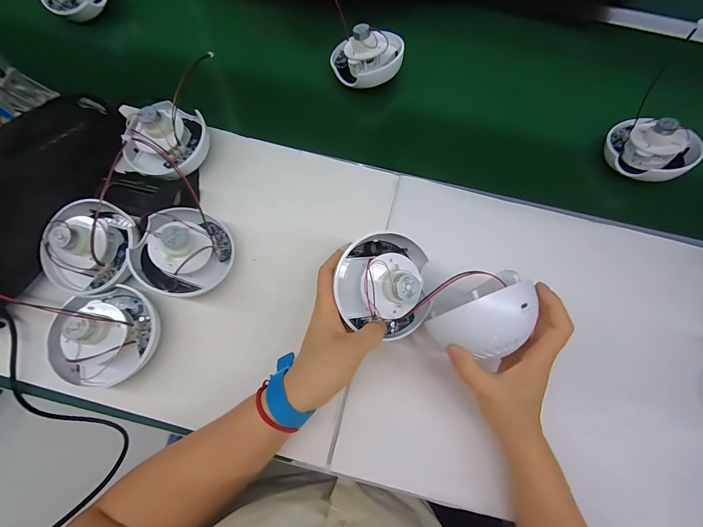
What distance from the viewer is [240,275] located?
0.405 metres

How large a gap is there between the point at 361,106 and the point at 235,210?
1.047 ft

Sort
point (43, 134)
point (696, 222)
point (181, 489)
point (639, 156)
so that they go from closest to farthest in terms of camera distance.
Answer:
point (181, 489), point (43, 134), point (639, 156), point (696, 222)

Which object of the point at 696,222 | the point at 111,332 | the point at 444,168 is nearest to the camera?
the point at 111,332

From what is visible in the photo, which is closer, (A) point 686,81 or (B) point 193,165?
(B) point 193,165

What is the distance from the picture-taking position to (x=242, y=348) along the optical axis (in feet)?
1.315

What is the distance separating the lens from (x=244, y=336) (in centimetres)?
40.1

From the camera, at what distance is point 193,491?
0.271 m

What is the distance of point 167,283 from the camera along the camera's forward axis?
0.368 metres

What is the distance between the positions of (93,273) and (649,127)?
0.729 metres

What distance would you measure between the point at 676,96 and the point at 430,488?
983 mm

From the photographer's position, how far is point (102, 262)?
1.166ft

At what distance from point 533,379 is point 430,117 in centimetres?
47.3

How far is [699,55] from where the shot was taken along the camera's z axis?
682mm

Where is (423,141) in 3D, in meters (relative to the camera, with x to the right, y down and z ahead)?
(0.137, -0.231, 0.601)

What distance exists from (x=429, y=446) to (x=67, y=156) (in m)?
0.559

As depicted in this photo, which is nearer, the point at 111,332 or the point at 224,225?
the point at 111,332

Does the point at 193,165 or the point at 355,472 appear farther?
the point at 193,165

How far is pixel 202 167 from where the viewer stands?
0.433 meters

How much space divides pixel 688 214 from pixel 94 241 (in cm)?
109.6

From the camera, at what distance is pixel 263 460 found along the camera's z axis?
0.981 ft

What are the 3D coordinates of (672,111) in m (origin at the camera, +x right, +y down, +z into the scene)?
(0.740, -0.351, 0.731)

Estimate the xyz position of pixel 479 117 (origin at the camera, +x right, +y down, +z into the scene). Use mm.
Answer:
(232, -264, 573)
